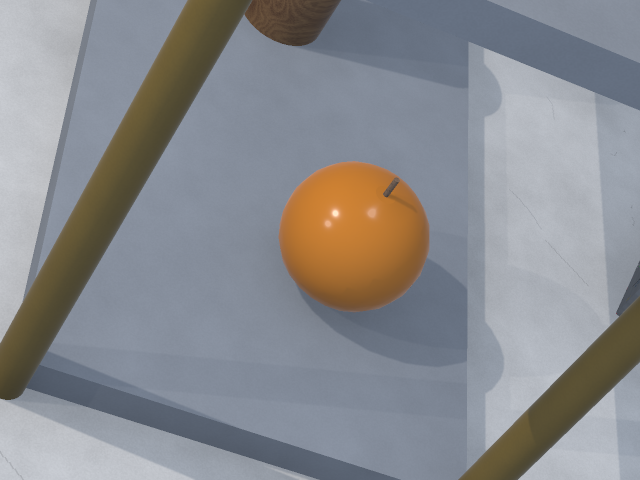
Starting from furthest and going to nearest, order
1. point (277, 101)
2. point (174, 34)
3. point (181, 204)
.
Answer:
point (277, 101)
point (181, 204)
point (174, 34)

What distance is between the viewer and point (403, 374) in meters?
0.73

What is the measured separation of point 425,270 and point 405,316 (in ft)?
0.10

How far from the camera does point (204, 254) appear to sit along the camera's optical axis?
722mm

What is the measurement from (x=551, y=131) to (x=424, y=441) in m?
0.25

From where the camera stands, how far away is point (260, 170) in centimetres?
76.6

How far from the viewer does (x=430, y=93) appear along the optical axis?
850 millimetres

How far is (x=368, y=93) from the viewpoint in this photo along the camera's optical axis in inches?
32.67

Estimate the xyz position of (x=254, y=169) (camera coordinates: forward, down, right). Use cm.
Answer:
(76.5, -3.1, -2.9)

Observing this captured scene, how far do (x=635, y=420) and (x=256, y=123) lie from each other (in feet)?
0.73

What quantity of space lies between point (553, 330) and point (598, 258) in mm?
63

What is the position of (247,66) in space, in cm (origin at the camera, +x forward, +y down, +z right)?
(80.4, -8.1, -3.4)

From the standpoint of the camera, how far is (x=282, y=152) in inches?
30.69

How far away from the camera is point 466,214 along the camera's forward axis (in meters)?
0.81

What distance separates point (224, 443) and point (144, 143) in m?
0.18

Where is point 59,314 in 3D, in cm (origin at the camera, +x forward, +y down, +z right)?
(61.7, 2.7, -9.3)

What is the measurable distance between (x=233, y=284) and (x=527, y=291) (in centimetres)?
16.8

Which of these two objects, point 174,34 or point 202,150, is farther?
point 202,150

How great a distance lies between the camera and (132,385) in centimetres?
66.6

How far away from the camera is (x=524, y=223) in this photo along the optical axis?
2.785 ft

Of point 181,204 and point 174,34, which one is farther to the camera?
point 181,204

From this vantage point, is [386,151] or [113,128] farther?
[386,151]

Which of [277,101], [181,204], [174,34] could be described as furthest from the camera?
[277,101]
